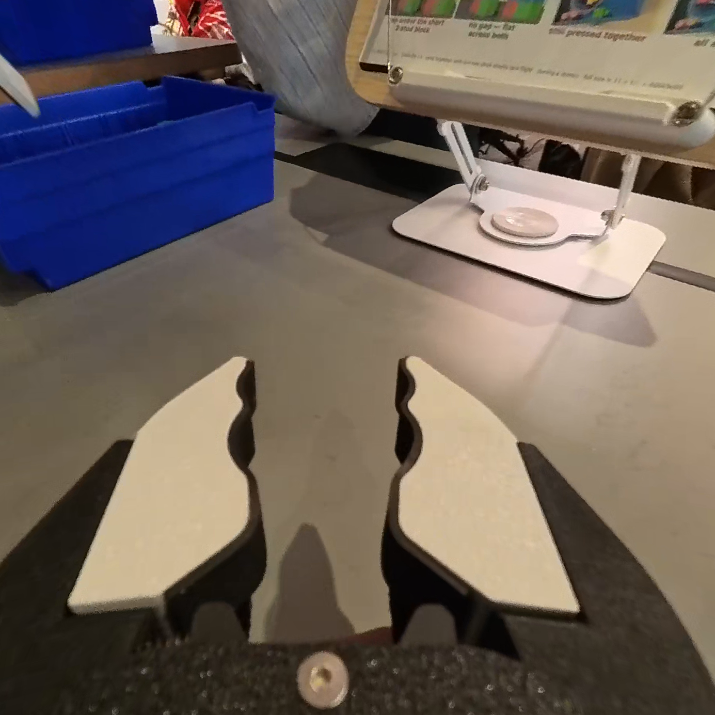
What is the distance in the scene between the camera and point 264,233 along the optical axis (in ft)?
1.448

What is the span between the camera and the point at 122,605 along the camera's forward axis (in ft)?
0.181

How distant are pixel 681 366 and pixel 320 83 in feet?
1.935

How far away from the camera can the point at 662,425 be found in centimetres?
25.5

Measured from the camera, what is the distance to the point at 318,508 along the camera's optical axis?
0.205 m

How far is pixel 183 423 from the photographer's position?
0.301 feet

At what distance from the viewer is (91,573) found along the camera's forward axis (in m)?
0.059

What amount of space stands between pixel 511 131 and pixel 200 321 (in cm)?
26.8

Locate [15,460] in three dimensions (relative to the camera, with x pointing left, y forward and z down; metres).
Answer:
(0.196, 0.219, 0.060)

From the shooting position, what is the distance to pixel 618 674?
0.053m

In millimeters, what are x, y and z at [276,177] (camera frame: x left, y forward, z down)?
(111, 568, -234)

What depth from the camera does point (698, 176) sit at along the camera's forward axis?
1178 millimetres

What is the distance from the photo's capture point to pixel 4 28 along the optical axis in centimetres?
61.0

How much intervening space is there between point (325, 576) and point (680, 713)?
152mm

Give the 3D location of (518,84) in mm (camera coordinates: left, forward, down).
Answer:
(-101, 293, -172)
